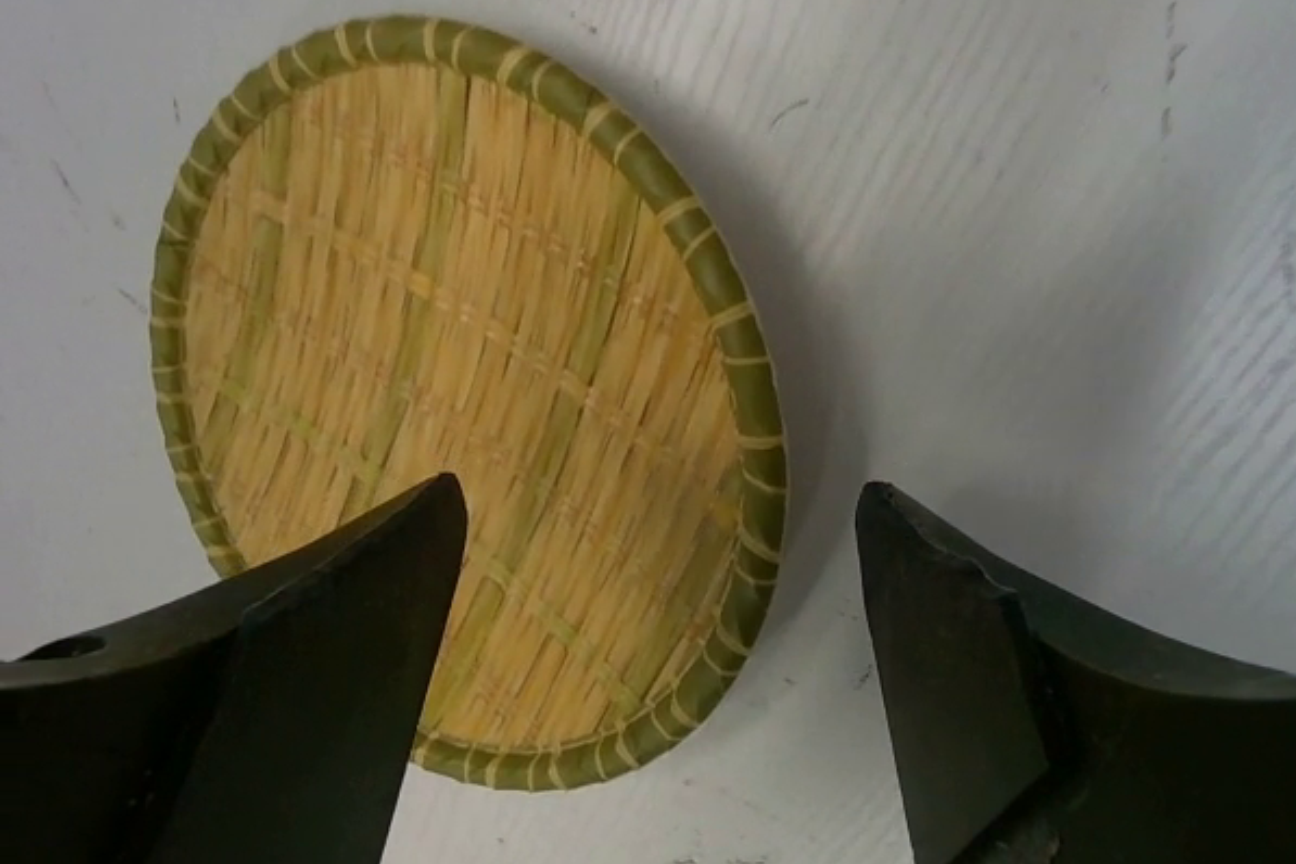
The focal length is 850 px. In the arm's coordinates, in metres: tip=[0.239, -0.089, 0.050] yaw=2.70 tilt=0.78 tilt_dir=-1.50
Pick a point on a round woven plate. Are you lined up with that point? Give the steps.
Round woven plate: at (430, 263)
Going straight down, the gripper lands at: (707, 471)
Gap right in the image ≈ -0.070 m
Gap up in the image ≈ 0.039 m
Image right, in the arm's axes = (cos(yaw), sin(yaw)) = (cos(2.70), sin(2.70)) = (-0.904, 0.427)
Image up, in the arm's axes = (-sin(yaw), cos(yaw)) = (-0.427, -0.904)
Move = gap right · image right + gap up · image up = -0.070 · (-0.904, 0.427) + 0.039 · (-0.427, -0.904) = (0.047, -0.065) m
Goal = tip + move = (0.239, -0.089) + (0.047, -0.065) = (0.286, -0.154) m
Distance to move = √(0.047² + (-0.065)²) = 0.080 m
Lined up (within 0.02 m)? 0.080 ≥ 0.02, so no
